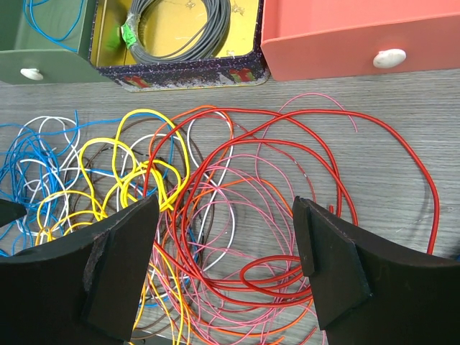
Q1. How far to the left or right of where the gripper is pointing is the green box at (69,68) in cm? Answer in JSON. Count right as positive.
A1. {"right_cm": -17.5}

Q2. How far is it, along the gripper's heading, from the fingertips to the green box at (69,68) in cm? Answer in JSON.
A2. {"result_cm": 19.9}

